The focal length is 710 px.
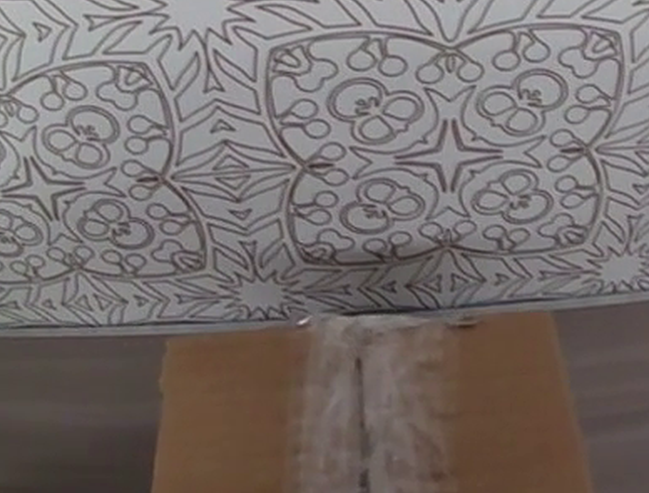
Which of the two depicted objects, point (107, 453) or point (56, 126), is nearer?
point (56, 126)

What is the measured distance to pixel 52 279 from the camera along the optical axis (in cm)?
46.0

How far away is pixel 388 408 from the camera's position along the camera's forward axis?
216mm

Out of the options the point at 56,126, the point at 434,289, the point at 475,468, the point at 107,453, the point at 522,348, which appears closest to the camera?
the point at 475,468

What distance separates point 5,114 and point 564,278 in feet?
1.212

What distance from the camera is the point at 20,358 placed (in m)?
0.451

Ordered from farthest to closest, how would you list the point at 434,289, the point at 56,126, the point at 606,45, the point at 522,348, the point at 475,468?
the point at 434,289
the point at 56,126
the point at 606,45
the point at 522,348
the point at 475,468

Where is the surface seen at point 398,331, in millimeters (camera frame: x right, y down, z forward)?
(25, 28, 232)

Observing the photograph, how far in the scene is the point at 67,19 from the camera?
327mm

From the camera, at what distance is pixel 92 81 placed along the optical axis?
35.3cm

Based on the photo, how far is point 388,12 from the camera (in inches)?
12.83

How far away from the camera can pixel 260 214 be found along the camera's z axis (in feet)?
1.371

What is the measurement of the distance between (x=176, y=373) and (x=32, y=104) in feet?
0.682

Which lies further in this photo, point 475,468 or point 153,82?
point 153,82

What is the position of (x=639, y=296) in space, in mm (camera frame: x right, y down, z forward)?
(213, 35, 442)

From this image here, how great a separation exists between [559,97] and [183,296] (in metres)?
0.274

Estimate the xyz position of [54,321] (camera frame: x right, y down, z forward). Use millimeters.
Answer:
(-202, 57, 493)

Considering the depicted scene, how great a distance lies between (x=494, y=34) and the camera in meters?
0.332

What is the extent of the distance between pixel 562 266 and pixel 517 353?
244 millimetres

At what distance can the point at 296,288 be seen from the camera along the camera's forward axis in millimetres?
462

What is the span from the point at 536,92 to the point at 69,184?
275mm

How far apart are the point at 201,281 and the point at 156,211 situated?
64 millimetres
